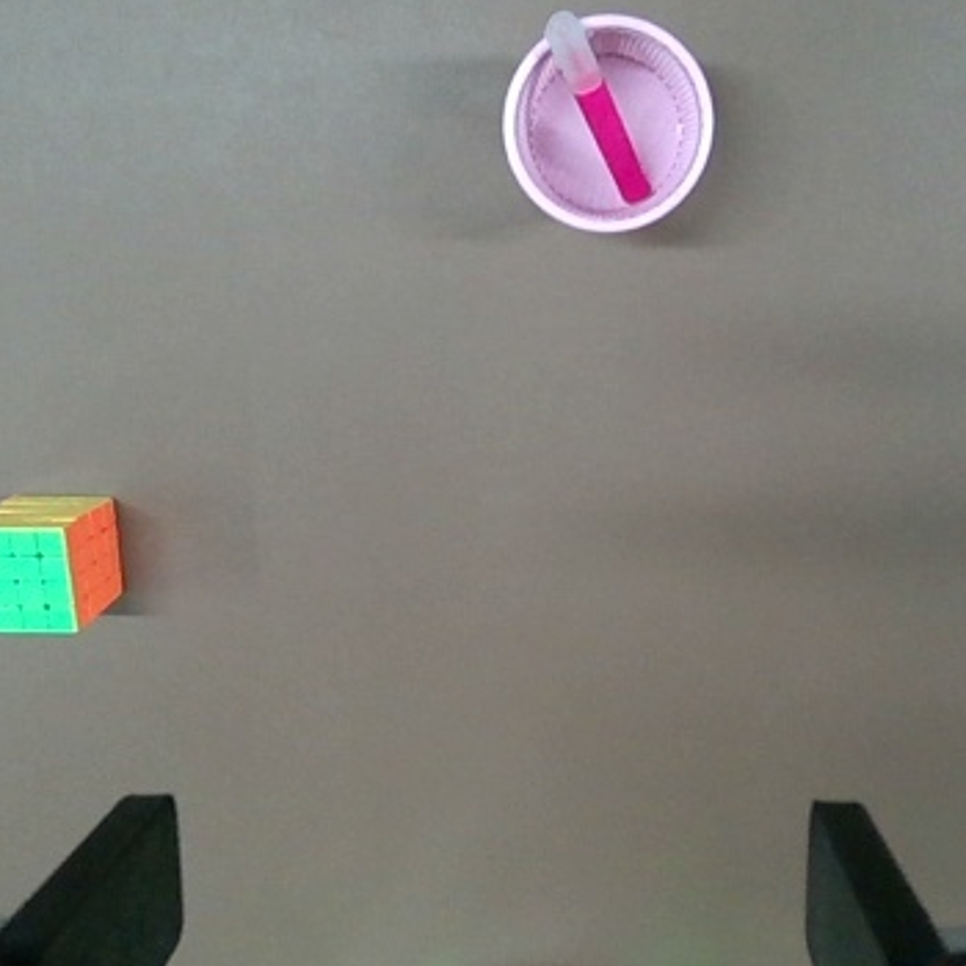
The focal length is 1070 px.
In its own camera frame, must the tool tip rise or drop to point straight at the pink marker?
The gripper should go up.
Does the pink marker lie left or right of the jaws?
For the pink marker, it's right.
How much does the wrist need to advance for the fingertips to be even with the pink marker in centimetres?
It's 28.8 centimeters.
